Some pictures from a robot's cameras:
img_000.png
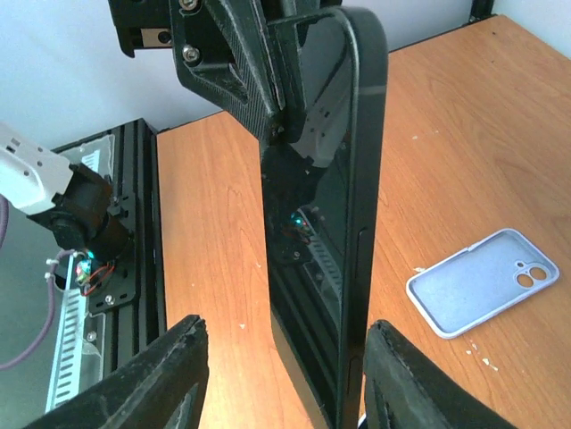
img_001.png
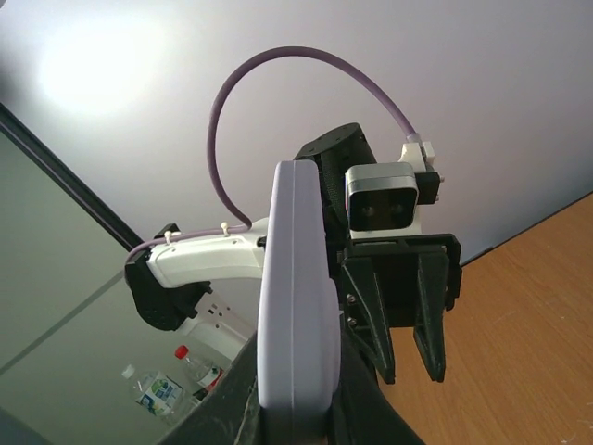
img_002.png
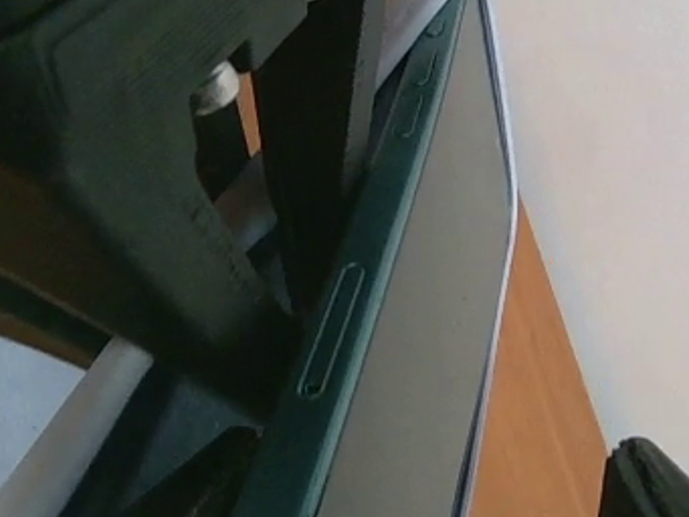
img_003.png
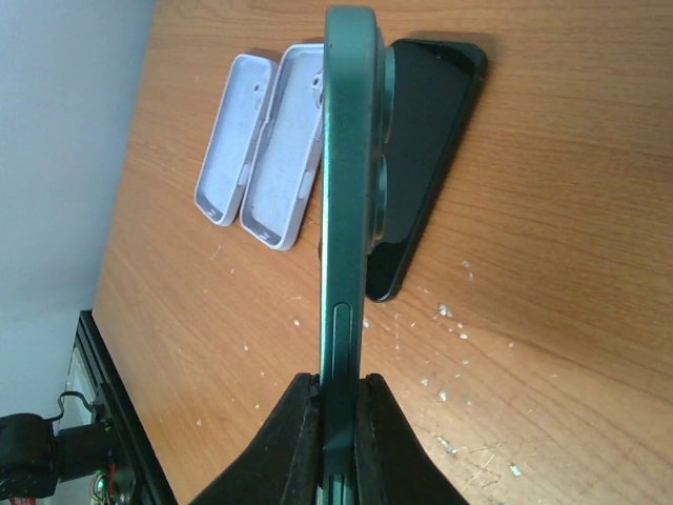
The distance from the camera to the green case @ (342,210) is 6 centimetres.
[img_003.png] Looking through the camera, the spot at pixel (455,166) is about 22 centimetres away.
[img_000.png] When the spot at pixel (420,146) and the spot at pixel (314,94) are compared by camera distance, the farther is the spot at pixel (420,146).
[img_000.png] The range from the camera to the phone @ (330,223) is 9 centimetres.
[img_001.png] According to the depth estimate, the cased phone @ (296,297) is 7 centimetres from the camera.
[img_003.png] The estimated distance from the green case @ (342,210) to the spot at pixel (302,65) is 29 centimetres.
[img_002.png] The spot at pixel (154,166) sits 6 centimetres from the camera.
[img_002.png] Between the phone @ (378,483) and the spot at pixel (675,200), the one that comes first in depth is the phone @ (378,483).
